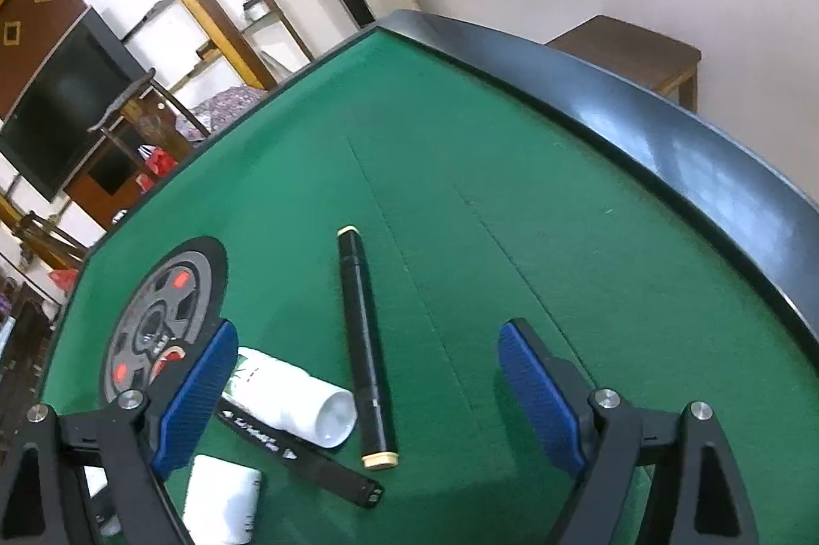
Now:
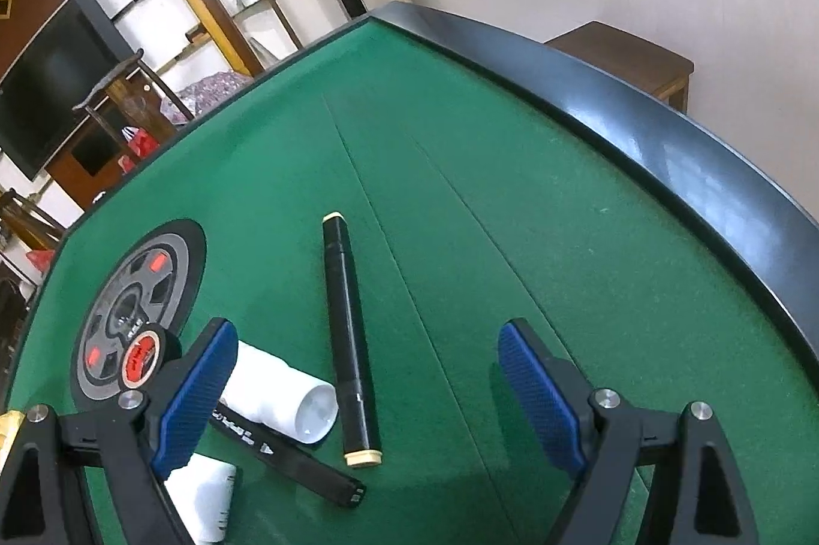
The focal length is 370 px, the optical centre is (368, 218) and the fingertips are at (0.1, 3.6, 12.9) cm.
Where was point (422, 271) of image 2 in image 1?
[433, 277]
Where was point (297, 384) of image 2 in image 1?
[316, 391]
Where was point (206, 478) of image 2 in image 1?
[233, 484]
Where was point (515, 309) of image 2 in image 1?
[518, 309]
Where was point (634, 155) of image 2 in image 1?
[640, 154]
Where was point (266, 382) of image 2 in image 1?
[287, 390]
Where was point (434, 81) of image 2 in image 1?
[440, 89]
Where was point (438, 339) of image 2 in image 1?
[449, 342]
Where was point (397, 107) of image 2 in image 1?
[406, 118]
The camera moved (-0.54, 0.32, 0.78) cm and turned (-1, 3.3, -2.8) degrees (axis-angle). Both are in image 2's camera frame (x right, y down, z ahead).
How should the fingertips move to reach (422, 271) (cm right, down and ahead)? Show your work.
In image 1: (433, 277)
Lens distortion: too large to triangulate
Depth ≈ 18.2 cm
Right of the camera = (x - centre x) * depth / focal length = (422 - 368) * 18.2 / 370 = 2.7 cm
Down from the camera = (y - centre y) * depth / focal length = (271 - 218) * 18.2 / 370 = 2.6 cm
Offset = (right, down, depth) - fingertips = (2.7, 2.6, 18.2) - (0.1, 3.6, 12.9) = (2.6, -1.0, 5.3) cm
Between the fingers? no
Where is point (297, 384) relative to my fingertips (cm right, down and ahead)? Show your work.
In image 1: (316, 391)
Lens distortion: too large to triangulate
Depth ≈ 13.4 cm
Right of the camera ≈ -2.8 cm
Down from the camera ≈ 6.5 cm
Offset = (right, down, depth) - fingertips = (-2.8, 6.5, 13.4) - (0.1, 3.6, 12.9) = (-2.9, 2.9, 0.5) cm
Between the fingers? no
